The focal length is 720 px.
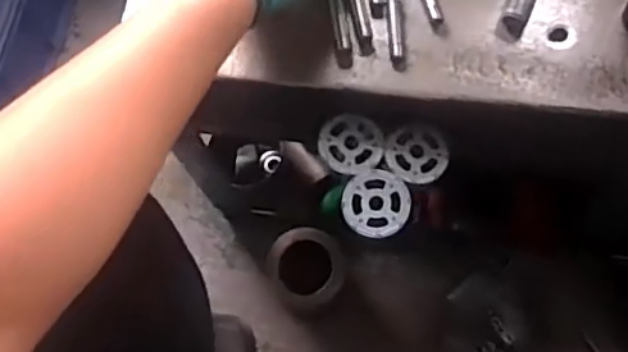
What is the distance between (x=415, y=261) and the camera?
928mm

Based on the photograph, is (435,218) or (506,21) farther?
(435,218)

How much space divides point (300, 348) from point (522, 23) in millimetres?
534

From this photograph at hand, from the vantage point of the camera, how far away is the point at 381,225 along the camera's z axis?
0.551 metres

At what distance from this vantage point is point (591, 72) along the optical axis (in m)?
0.529

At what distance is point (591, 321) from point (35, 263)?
70.3 centimetres

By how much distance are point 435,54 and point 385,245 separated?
43.6 cm

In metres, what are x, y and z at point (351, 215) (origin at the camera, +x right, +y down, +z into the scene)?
(0.030, 0.030, 0.552)

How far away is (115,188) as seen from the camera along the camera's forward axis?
1.363 feet

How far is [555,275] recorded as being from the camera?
2.951 feet

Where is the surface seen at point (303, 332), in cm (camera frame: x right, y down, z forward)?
(-1.1, 19.4, 91.8)

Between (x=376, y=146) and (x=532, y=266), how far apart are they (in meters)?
0.433

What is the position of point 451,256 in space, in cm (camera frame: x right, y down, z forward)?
(17.9, 10.4, 92.4)

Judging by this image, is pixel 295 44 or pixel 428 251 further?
pixel 428 251

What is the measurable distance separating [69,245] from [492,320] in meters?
0.627

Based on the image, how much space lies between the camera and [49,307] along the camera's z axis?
0.397 m

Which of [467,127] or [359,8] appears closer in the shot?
[359,8]

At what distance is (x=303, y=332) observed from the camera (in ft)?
3.013

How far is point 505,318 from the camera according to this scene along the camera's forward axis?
90.6 centimetres

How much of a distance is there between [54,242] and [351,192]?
23.7 centimetres

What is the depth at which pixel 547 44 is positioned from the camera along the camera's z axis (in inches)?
21.23
